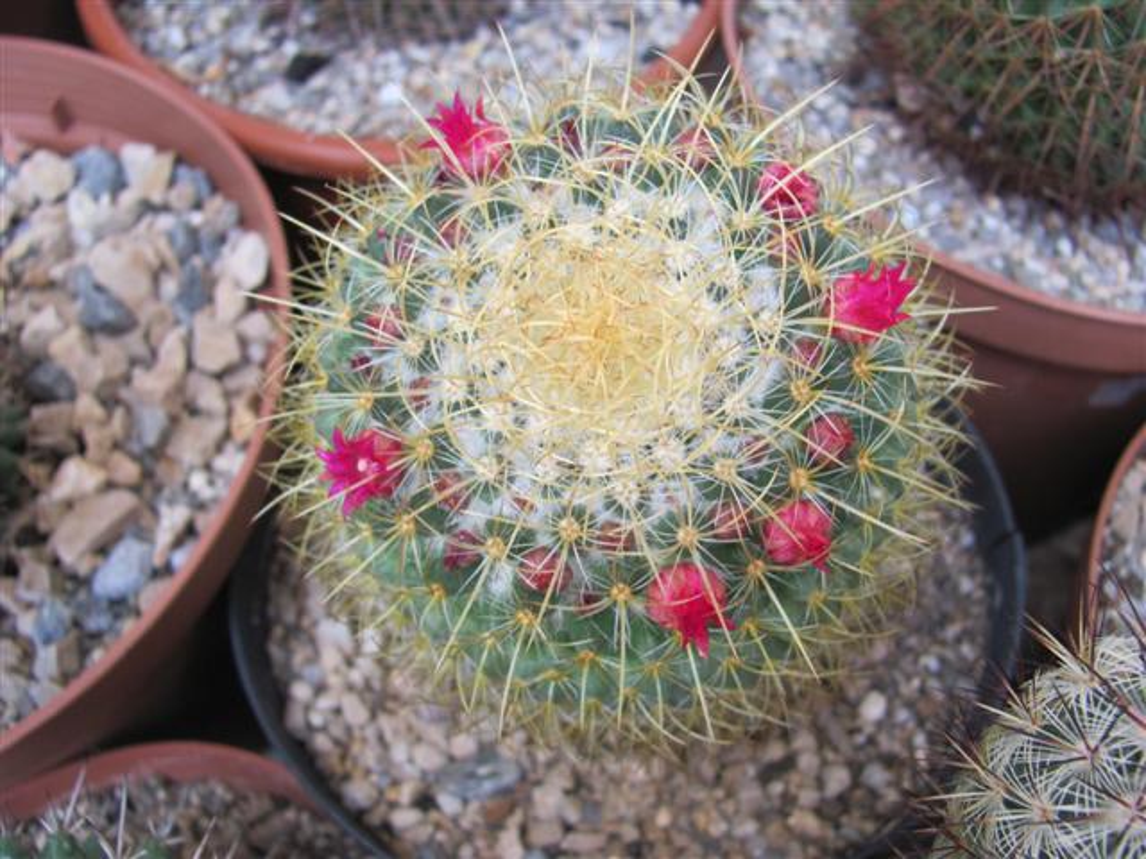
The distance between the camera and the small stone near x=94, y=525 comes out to 10.6 in.
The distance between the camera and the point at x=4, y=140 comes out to 12.1 in.
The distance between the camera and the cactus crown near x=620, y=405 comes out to 7.9 in.
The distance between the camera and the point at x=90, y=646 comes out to 10.4 in.
